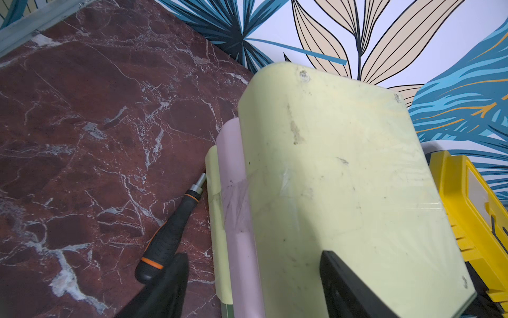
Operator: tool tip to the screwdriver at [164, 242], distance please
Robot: 7.4 in.
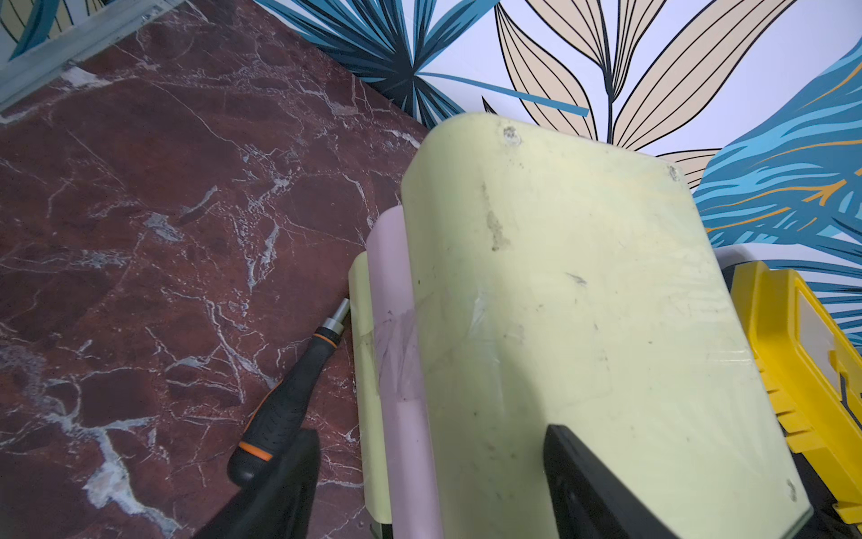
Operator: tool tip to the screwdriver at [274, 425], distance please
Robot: 7.5 in.
